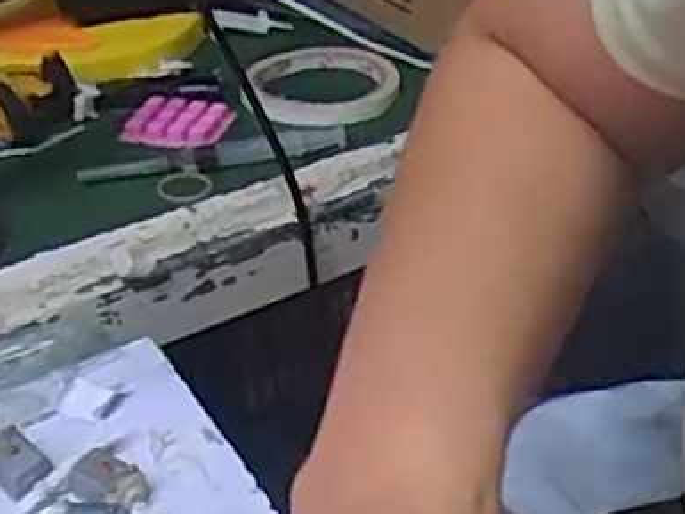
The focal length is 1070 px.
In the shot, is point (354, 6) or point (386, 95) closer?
point (386, 95)

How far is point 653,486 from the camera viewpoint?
76.4 centimetres

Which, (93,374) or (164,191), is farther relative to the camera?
(164,191)

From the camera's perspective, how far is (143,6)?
0.739 metres

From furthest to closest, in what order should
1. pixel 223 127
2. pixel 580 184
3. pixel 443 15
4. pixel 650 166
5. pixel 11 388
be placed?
1. pixel 443 15
2. pixel 223 127
3. pixel 11 388
4. pixel 650 166
5. pixel 580 184

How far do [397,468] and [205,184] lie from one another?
356 millimetres

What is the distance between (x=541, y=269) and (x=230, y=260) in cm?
22.0

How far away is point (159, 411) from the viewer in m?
0.440

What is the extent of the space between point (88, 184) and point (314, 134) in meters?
0.134

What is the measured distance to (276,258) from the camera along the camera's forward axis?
54.2 centimetres

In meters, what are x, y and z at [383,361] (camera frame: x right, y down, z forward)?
(0.011, 0.029, 0.297)

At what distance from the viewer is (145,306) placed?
51.0 cm

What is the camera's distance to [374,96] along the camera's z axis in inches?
26.01

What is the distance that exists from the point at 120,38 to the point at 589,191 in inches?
17.59

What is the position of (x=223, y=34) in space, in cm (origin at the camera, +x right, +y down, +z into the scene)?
(-8.4, -15.7, 75.2)

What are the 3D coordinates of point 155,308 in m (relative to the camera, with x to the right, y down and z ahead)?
(-0.090, 0.025, 0.514)

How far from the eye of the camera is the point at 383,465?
0.881ft

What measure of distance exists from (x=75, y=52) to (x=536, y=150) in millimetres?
425

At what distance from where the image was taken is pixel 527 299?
0.330m

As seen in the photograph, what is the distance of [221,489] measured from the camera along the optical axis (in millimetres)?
409

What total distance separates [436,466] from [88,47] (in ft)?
1.681

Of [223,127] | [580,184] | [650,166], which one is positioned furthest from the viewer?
[223,127]

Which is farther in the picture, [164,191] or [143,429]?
[164,191]
